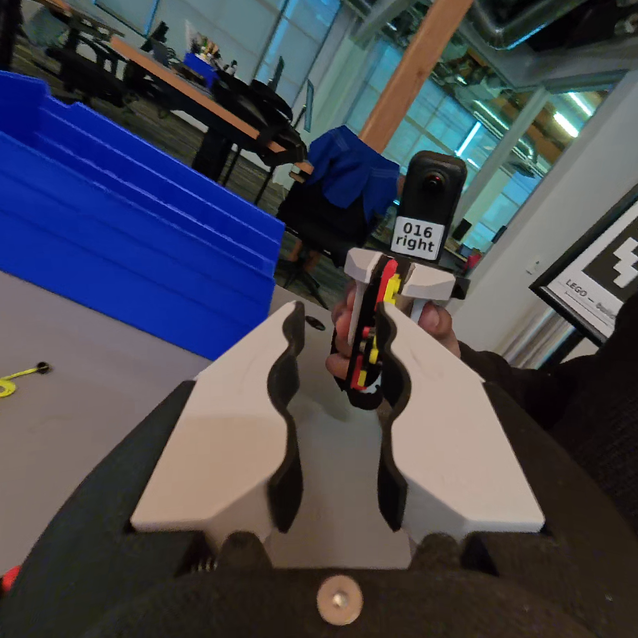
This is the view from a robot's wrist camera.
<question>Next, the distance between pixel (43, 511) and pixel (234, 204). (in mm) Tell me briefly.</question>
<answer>From pixel (43, 511) to pixel (234, 204) it is 374 mm.</answer>
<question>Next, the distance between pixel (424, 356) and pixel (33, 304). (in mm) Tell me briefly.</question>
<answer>From pixel (424, 356) to pixel (33, 304) it is 309 mm.</answer>
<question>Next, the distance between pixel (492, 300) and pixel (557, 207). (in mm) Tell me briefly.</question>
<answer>From pixel (492, 300) to pixel (557, 207) it is 805 mm.</answer>
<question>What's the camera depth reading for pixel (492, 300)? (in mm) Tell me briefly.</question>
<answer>The estimated depth of pixel (492, 300) from the camera is 3008 mm.</answer>
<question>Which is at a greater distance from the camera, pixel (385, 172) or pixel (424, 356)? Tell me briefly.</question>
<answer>Between pixel (385, 172) and pixel (424, 356), the one lying at greater depth is pixel (385, 172).</answer>
